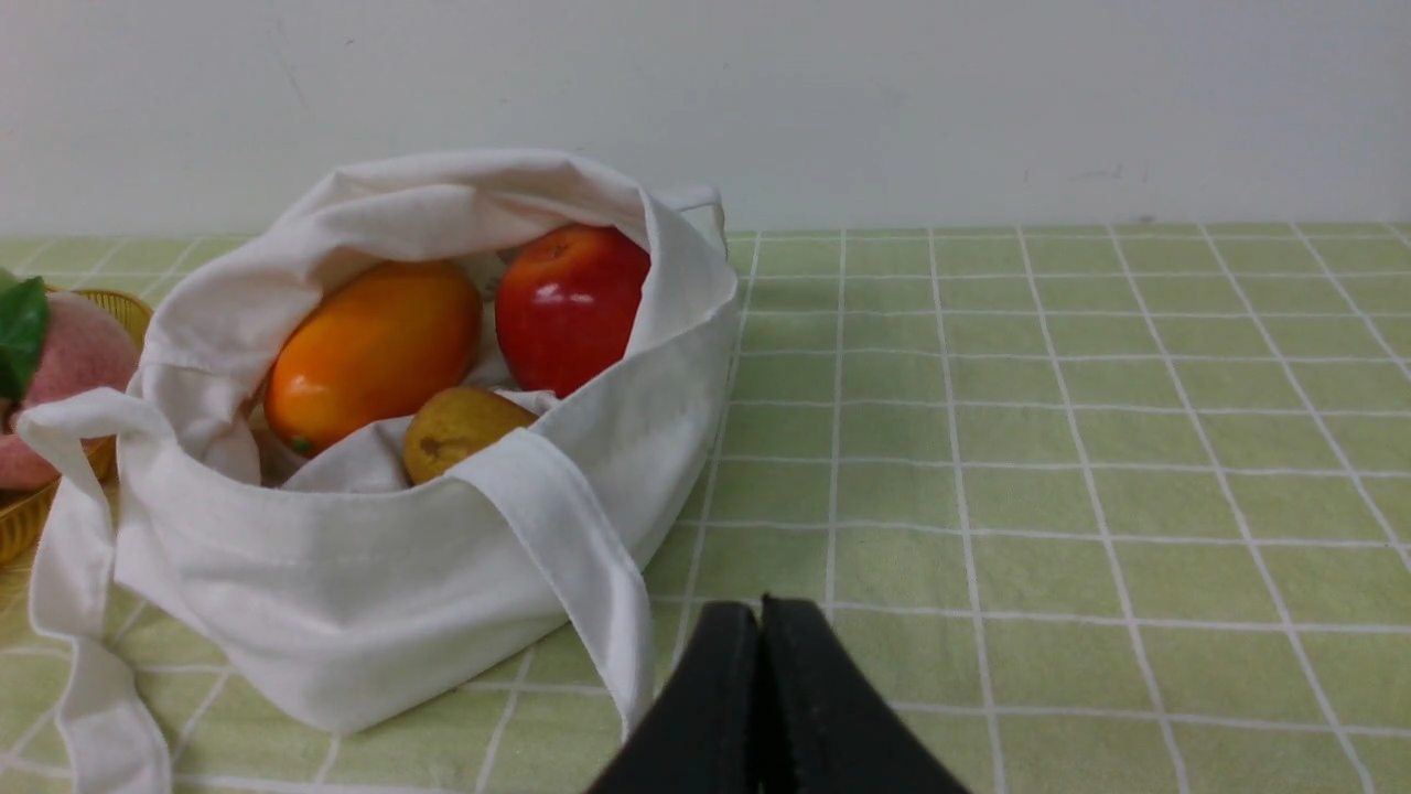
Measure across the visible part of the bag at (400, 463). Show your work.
True span ~ 22.0 cm
Endpoints: (56, 499), (718, 430)
Span in the image = sqrt((718 - 56)**2 + (499 - 430)**2) = 666 px
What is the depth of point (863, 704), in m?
0.09
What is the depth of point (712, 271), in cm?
34.4
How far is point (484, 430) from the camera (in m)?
0.34
